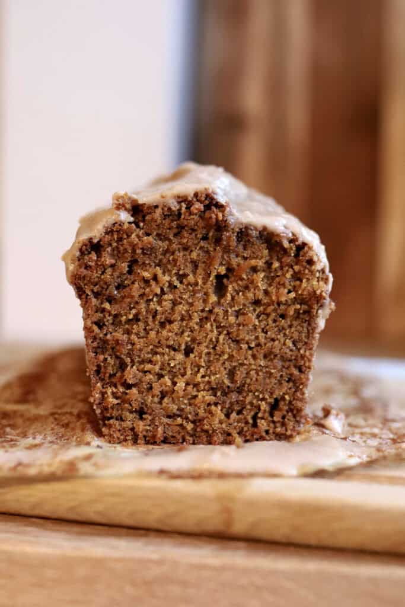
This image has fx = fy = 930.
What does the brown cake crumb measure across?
10.8 cm.
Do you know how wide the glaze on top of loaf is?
9.4 cm.
